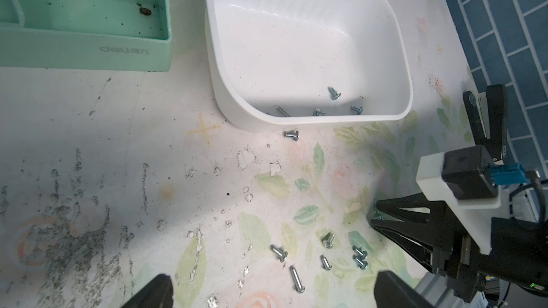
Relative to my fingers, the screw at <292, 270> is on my right.
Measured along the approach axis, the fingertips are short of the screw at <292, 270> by 8.8 cm.
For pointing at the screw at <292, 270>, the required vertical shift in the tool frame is down.
